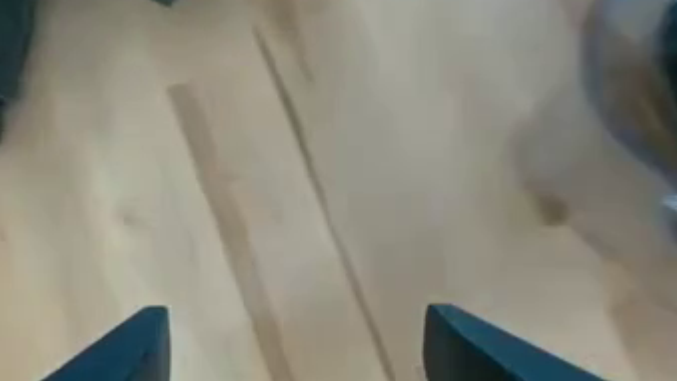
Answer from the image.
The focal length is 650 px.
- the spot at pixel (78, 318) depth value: 26.2 centimetres
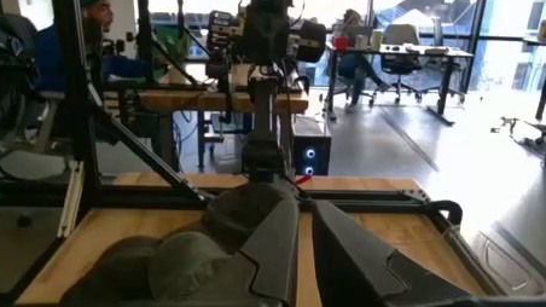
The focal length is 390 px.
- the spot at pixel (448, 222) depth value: 78.9 centimetres
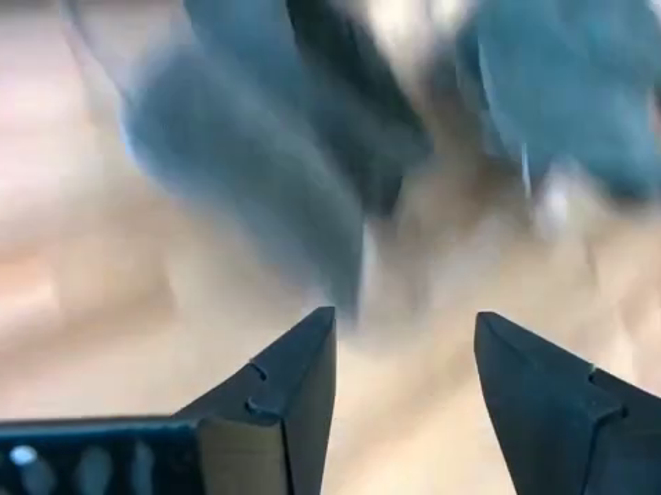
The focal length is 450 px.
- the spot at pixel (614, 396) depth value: 6.2 centimetres
